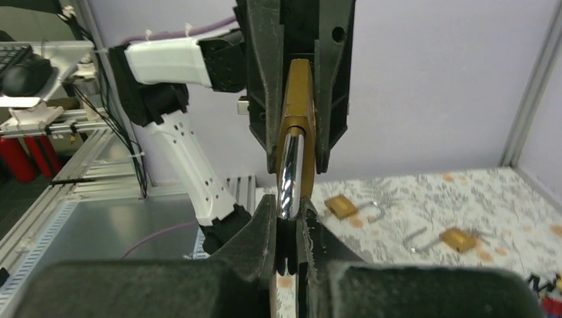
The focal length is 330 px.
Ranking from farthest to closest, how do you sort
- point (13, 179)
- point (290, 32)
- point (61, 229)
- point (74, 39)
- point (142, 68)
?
point (13, 179) > point (61, 229) > point (74, 39) > point (142, 68) > point (290, 32)

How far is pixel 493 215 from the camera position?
742mm

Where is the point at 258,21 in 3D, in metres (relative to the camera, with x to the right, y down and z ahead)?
(-0.013, -0.077, 0.188)

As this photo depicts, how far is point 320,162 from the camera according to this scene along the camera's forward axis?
16.5 centimetres

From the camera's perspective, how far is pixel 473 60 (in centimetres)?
77.7

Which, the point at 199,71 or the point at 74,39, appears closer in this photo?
the point at 199,71

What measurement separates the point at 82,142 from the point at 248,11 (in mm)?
1274

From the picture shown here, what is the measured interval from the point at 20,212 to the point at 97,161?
160.6 cm

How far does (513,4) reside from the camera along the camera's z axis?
711 millimetres

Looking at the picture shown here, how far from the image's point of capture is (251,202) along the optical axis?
0.84 m

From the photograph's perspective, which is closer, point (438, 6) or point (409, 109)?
point (438, 6)

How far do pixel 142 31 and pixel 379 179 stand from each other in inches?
26.31

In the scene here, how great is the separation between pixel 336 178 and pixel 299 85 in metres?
0.82

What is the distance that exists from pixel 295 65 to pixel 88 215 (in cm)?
84.6

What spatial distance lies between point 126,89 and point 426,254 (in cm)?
62.6

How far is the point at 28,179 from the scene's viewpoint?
241.6 centimetres

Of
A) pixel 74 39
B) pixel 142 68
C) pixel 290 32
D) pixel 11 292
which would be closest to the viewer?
pixel 11 292

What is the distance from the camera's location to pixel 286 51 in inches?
8.14

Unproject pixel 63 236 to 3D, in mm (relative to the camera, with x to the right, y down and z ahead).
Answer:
(-504, 180, 778)

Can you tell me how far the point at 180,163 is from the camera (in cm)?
55.0

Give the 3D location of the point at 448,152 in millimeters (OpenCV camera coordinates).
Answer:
(471, -20, 919)

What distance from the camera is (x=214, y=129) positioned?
2.798ft

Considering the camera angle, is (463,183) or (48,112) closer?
(463,183)
